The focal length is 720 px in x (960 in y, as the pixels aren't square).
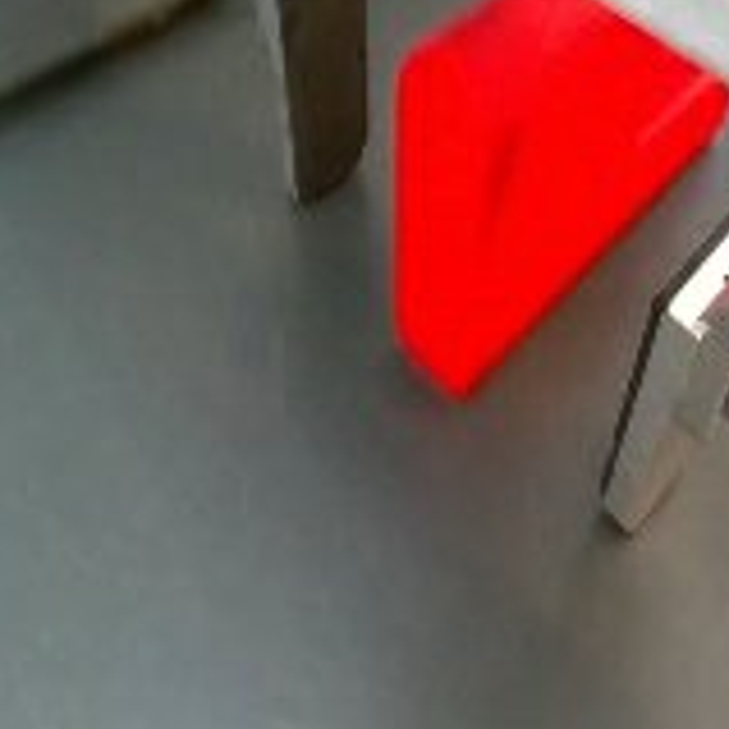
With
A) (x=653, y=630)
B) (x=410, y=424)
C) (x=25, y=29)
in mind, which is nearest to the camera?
(x=653, y=630)

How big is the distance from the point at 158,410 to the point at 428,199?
6.1 cm

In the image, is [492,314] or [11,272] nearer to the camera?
[492,314]

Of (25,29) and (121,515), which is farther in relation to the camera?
(25,29)

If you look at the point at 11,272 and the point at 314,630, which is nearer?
the point at 314,630

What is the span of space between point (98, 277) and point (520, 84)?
0.320 feet

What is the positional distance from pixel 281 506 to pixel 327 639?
0.02 metres

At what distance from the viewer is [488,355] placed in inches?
5.44

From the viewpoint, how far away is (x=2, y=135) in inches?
7.41

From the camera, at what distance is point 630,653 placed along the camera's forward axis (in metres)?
0.11

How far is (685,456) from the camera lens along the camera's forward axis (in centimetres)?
11.9

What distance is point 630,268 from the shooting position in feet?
0.53

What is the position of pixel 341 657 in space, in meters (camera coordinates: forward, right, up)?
(0.116, -0.004, -0.036)

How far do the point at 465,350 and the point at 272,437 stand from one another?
3.9 cm

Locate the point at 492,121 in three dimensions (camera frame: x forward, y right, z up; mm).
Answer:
(108, 19, 27)

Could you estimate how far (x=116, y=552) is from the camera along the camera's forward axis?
12.7 cm

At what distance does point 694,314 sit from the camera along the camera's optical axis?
99 mm

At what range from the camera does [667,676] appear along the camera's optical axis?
4.42 inches

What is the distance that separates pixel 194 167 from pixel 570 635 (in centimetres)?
12.1

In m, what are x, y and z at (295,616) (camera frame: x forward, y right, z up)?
(0.120, -0.011, -0.032)

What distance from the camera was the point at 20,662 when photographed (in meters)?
0.12

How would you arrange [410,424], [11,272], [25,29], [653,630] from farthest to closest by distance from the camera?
[25,29], [11,272], [410,424], [653,630]

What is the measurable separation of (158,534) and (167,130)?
91 millimetres
